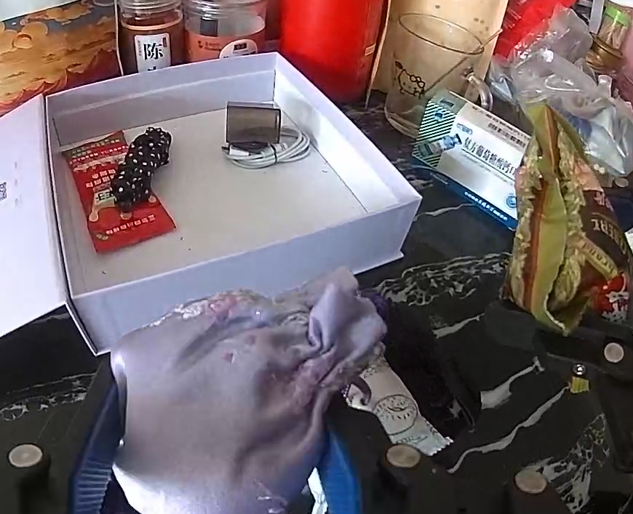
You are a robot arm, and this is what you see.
Which one's further back, the point at column 495, row 504 or the point at column 467, row 179?
the point at column 467, row 179
is the point at column 131, row 29 more distant from the lens than the point at column 140, row 241
Yes or no?
yes
Say the depth of the point at column 338, row 247.
278 millimetres
What's the depth of the point at column 556, row 27 in this frame?
370 millimetres
Range to the point at column 492, row 395?
274 millimetres
How far is the point at column 338, row 247 away from the point at column 495, row 504?
215 millimetres
